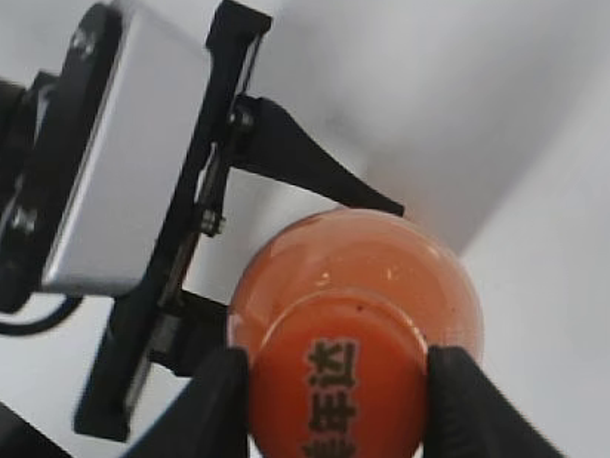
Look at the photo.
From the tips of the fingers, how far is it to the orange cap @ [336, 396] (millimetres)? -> about 12 mm
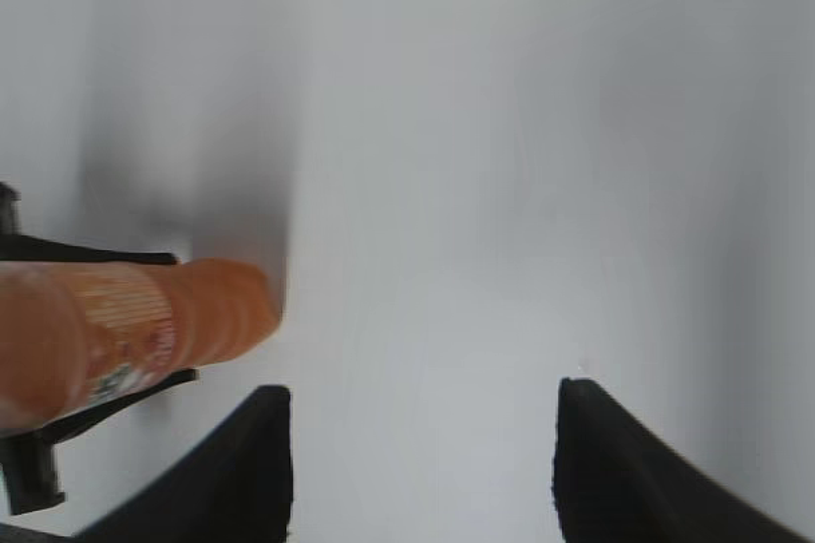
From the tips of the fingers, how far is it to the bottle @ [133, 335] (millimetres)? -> about 185 mm
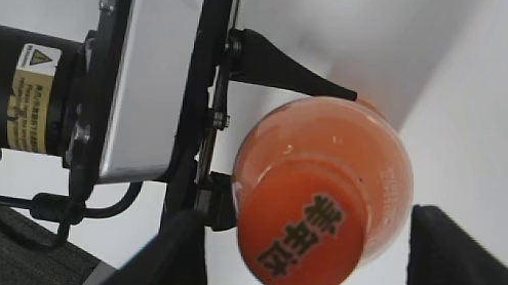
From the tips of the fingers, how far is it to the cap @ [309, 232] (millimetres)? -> about 14 mm
